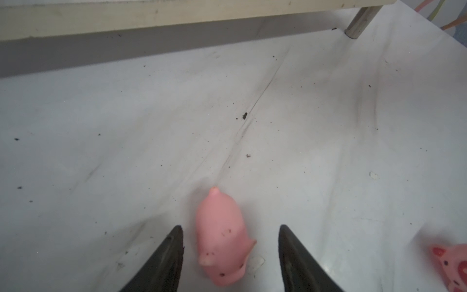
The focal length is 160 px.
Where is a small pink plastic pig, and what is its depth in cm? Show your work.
Pixel: (226, 244)
Edges: (197, 248), (244, 223)
Span in pixels = sqrt((244 - 197)^2 + (248 - 223)^2) = 53 px
True span ≈ 3.0 cm
Distance = focal length * true span / span in pixels = 160 * 3.0 / 53 = 9.1 cm
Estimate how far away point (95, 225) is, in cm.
10.4
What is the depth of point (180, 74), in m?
0.17
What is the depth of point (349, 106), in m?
0.20
